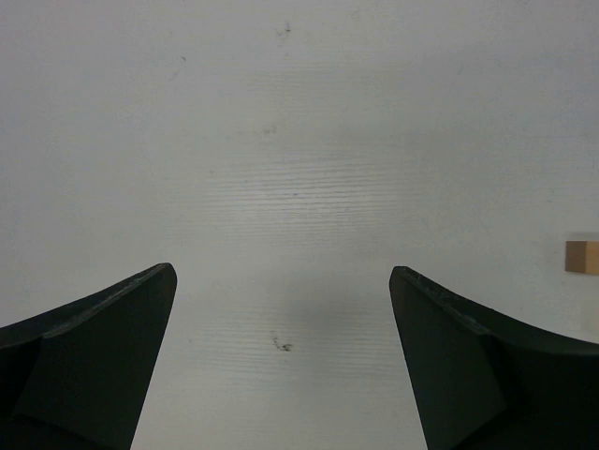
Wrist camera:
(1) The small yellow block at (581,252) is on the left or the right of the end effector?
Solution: right
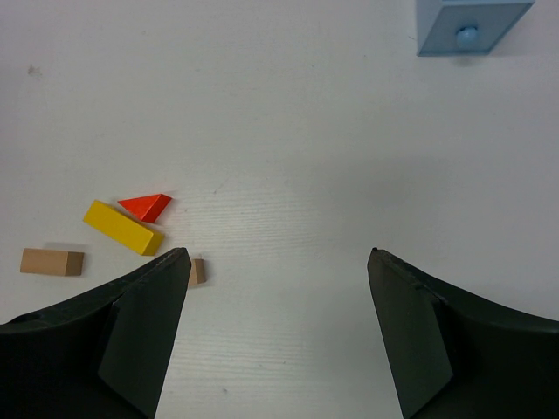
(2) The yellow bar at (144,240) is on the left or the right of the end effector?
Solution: left
